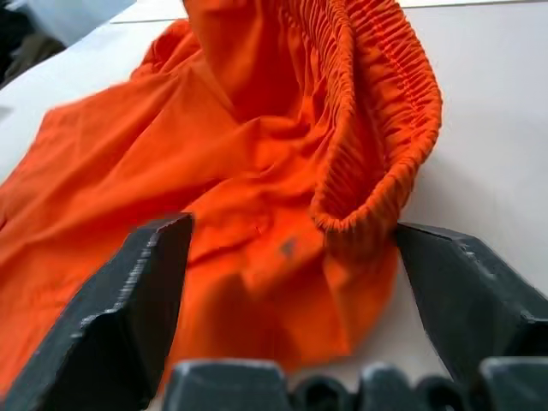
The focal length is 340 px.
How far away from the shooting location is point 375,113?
103 millimetres

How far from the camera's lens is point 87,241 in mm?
183

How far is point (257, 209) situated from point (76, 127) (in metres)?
0.208

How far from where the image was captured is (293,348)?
113mm

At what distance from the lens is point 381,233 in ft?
0.287

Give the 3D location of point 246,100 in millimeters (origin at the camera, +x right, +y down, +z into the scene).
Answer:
(-13, -59, 191)

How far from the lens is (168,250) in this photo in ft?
0.260

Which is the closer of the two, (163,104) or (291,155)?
(291,155)

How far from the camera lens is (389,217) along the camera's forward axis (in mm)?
86

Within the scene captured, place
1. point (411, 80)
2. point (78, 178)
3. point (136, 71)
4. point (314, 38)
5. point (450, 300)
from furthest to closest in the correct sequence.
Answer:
point (136, 71) > point (78, 178) > point (314, 38) > point (411, 80) > point (450, 300)

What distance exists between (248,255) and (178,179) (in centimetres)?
6.4

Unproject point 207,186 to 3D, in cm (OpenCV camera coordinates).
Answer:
(-3.2, -1.0, 17.4)

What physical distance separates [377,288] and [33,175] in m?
0.263

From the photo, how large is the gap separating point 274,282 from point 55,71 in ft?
1.903

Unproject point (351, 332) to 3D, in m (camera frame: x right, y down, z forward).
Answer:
(0.025, 0.039, 0.102)

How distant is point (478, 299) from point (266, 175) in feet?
0.363

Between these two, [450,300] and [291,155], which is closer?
[450,300]

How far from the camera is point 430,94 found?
95 mm

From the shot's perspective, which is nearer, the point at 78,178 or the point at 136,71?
the point at 78,178

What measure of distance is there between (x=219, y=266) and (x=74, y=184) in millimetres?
141

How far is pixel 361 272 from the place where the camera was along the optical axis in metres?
0.095

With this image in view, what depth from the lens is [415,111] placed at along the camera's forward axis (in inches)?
3.77

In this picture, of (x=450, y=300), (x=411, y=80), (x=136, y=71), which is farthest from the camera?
(x=136, y=71)
